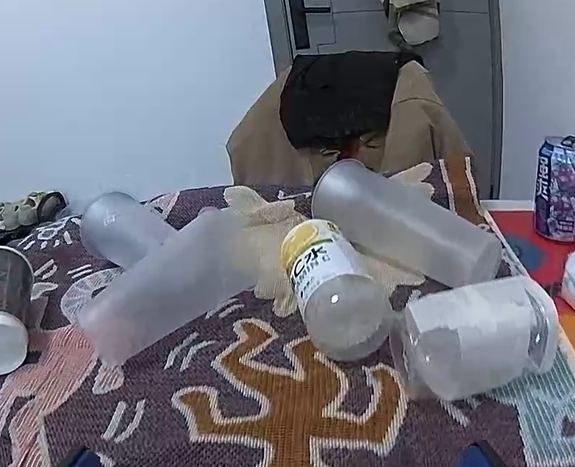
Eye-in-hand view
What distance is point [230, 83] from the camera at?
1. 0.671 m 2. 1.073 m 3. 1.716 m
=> 3
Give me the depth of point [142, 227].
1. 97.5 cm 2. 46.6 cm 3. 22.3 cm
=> 2
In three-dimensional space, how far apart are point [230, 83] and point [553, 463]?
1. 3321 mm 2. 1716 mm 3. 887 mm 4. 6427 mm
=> 2
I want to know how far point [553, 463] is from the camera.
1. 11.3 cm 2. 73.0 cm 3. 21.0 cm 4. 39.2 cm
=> 3
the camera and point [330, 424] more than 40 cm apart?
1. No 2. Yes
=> 1
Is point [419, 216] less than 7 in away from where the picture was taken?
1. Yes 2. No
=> 2
